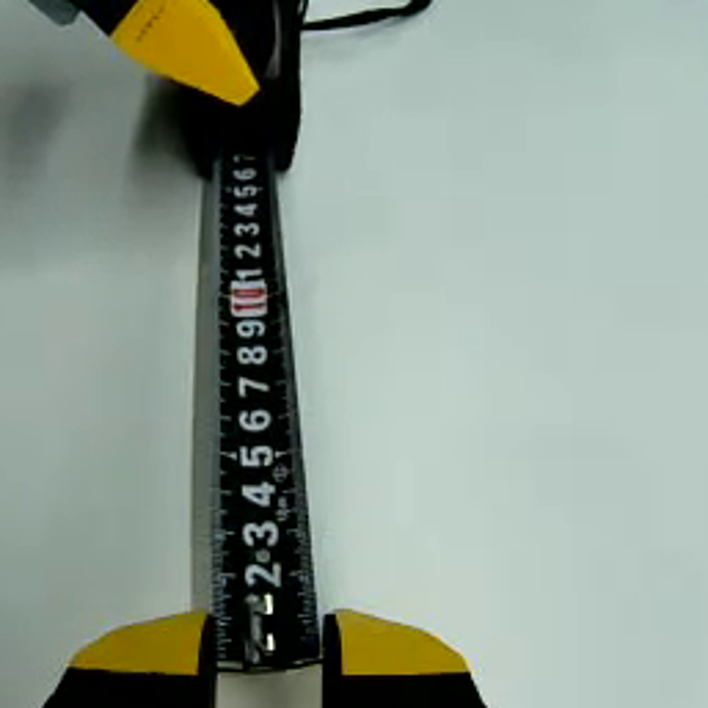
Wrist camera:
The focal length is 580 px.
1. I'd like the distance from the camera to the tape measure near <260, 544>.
12.4 cm
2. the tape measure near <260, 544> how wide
2.2 cm
